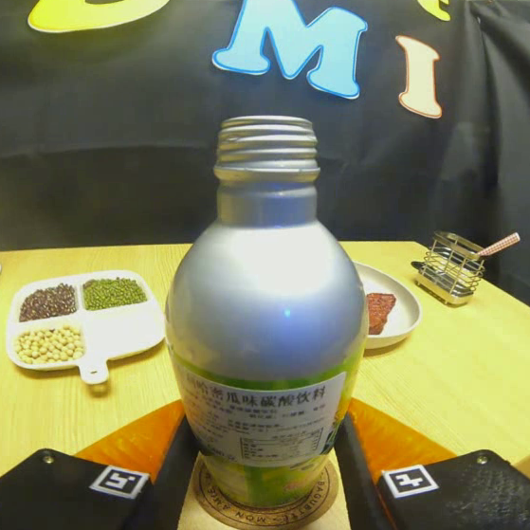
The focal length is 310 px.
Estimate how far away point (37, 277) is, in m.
0.315
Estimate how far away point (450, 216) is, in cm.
86.9
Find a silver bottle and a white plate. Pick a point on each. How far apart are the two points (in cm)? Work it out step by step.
Silver bottle: at (265, 298), depth ≈ 7.4 cm
White plate: at (379, 283), depth ≈ 41.5 cm
Gap in the image plane ≈ 15.5 cm
Depth gap = 41.5 - 7.4 = 34.1 cm
Straight-line distance = √(gap in the image plane² + depth gap²) = √(15.5² + 34.1²) = 37.5 cm
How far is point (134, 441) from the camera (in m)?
0.094
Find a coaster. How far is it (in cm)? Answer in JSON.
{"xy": [215, 502], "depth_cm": 12.3}
